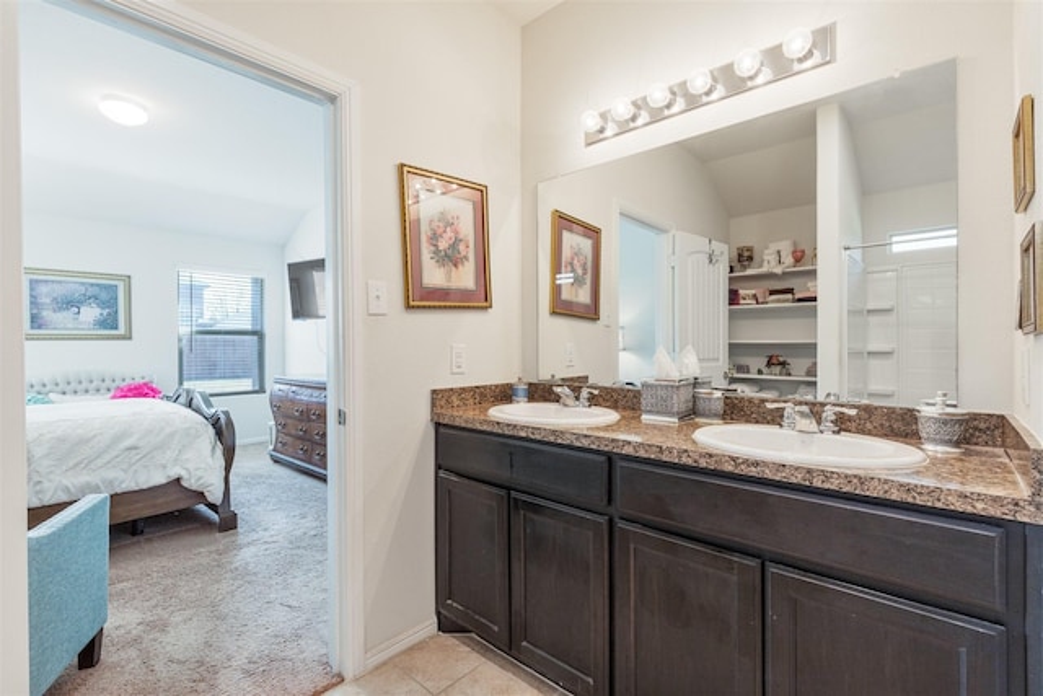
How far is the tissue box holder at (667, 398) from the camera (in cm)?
171.8
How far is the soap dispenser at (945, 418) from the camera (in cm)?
123.4
